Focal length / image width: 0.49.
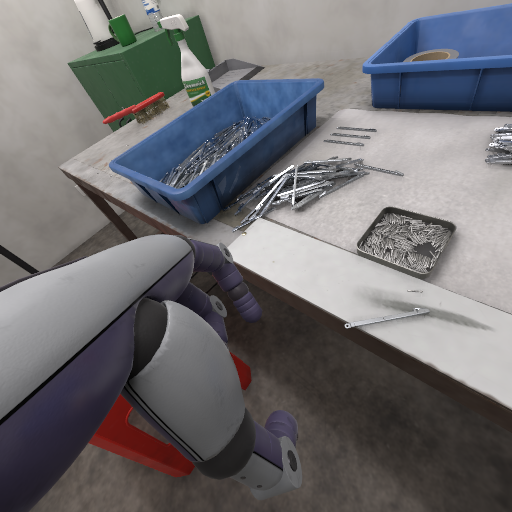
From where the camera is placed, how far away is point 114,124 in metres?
1.666

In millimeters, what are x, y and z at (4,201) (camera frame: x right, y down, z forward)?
(-1469, -318, 1533)

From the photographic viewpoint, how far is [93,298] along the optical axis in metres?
0.064

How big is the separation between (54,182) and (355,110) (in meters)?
1.840

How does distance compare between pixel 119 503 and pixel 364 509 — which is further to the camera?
pixel 119 503

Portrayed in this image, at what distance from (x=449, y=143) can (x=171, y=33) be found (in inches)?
50.96

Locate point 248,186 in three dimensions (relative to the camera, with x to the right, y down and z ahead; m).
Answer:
(-0.017, -0.154, 0.583)

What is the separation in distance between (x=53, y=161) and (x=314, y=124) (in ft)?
5.673

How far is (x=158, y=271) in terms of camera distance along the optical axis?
0.304ft

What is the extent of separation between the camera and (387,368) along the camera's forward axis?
896 millimetres

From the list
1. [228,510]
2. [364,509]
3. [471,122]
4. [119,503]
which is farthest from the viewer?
[119,503]

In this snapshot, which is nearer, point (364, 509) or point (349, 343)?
point (364, 509)

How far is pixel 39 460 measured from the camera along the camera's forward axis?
46 mm

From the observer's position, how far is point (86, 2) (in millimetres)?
1263

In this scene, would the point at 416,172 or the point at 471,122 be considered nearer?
the point at 416,172

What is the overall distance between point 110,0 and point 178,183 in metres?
1.763

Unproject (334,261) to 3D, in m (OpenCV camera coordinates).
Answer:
(0.116, 0.008, 0.387)

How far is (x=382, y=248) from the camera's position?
37.9cm

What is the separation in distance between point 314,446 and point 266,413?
0.584 ft

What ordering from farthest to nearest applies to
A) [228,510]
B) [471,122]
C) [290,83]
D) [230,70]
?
[230,70] > [228,510] > [290,83] > [471,122]

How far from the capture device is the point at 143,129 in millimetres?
1035

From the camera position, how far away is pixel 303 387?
0.926 m

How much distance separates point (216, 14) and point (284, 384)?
1.606 meters
